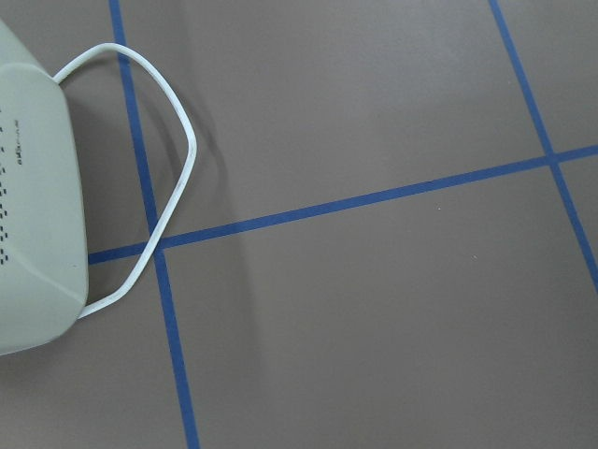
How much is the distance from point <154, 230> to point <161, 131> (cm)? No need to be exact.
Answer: 10 cm.
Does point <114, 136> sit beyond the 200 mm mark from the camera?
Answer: Yes.
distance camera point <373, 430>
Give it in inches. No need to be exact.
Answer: 15 in.
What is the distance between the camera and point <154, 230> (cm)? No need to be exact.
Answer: 38 cm.
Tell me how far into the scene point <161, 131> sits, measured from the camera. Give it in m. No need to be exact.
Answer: 0.42 m.
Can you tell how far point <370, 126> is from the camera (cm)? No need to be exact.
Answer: 44 cm.
